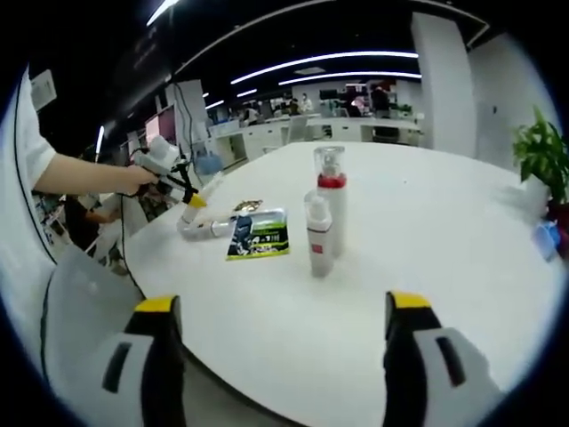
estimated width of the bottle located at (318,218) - 0.03 meters
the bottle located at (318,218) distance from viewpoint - 0.22 meters
